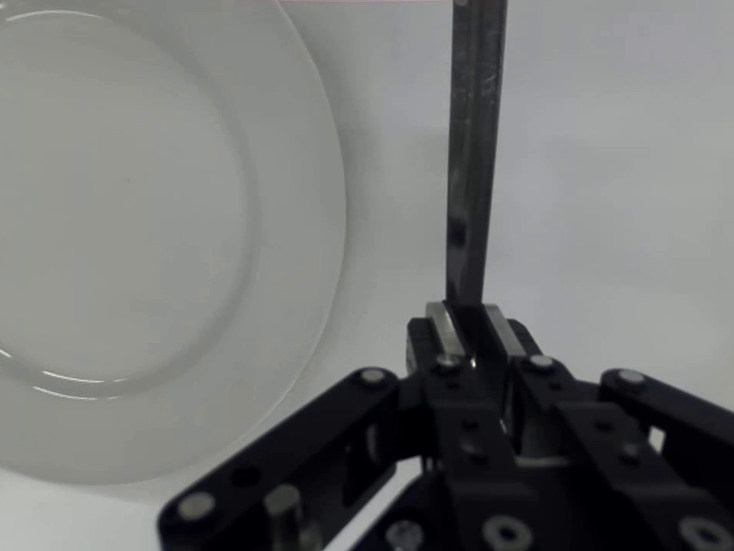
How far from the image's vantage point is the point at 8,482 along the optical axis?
0.279m

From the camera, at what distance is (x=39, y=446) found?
250 millimetres

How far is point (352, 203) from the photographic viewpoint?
22.5 centimetres

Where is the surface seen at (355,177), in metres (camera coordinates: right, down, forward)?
(-0.005, -0.042, 0.223)

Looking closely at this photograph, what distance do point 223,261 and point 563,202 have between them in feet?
0.480

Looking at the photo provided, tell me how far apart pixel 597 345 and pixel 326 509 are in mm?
163

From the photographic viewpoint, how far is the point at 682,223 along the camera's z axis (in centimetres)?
20.9

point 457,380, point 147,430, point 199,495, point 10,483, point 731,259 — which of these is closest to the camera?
point 199,495

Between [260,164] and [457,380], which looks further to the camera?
[260,164]

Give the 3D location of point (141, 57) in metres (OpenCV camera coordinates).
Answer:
(-0.095, -0.091, 0.218)

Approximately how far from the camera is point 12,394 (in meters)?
0.253

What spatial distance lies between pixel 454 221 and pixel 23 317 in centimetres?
21.4

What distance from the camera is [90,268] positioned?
24.1 centimetres

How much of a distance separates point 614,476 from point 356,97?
176mm

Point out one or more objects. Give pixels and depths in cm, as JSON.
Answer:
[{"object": "fork handle", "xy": [473, 137], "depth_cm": 15.5}]

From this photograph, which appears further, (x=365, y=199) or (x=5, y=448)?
(x=5, y=448)

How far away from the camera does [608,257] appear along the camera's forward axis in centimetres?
21.5

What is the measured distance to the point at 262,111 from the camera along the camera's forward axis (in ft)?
0.677
